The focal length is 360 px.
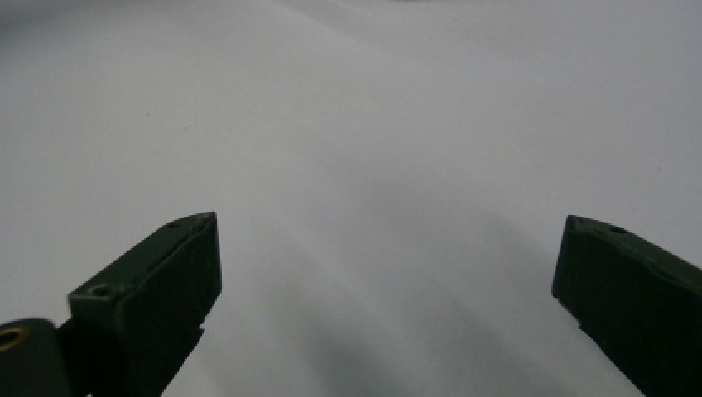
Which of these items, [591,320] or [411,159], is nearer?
[591,320]

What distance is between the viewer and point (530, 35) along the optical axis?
0.21m

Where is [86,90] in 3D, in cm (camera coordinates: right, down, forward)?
(-16.8, -6.9, 22.8)

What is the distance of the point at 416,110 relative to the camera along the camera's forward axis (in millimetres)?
186

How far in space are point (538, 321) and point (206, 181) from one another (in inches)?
5.87

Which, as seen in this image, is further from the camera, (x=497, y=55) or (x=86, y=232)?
(x=497, y=55)

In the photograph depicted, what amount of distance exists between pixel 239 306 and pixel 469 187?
104mm

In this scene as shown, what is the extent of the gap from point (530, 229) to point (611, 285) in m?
0.07

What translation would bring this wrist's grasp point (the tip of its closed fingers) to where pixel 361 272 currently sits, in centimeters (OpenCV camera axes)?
(-0.5, 2.1, 2.3)

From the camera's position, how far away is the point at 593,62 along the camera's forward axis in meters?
0.20

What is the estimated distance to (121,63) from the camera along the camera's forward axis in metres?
0.24

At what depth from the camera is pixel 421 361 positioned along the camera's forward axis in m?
0.11

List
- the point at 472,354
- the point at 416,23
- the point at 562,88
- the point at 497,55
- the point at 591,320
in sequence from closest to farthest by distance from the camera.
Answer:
the point at 591,320, the point at 472,354, the point at 562,88, the point at 497,55, the point at 416,23

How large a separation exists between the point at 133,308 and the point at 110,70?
0.24 metres

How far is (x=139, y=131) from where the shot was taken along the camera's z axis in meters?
0.20

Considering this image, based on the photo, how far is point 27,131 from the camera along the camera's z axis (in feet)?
0.68

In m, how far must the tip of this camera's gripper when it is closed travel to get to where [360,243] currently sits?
0.03

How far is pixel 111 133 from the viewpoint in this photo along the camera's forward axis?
200 mm

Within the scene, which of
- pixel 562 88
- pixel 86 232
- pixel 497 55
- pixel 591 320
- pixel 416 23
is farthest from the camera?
pixel 416 23

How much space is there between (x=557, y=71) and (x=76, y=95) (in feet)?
0.94

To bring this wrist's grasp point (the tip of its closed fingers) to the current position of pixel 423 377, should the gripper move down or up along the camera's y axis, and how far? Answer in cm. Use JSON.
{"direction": "down", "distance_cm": 4.9}

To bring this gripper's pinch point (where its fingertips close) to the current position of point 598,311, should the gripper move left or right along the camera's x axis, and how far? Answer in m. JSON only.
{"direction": "right", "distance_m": 0.044}

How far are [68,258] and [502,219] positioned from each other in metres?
0.18

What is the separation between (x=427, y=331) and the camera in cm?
11.9

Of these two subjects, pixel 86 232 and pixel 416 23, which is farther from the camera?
pixel 416 23

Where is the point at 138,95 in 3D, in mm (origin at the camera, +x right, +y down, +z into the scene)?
(-130, -63, 219)

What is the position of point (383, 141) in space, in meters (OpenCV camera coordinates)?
(0.016, -0.028, 0.175)
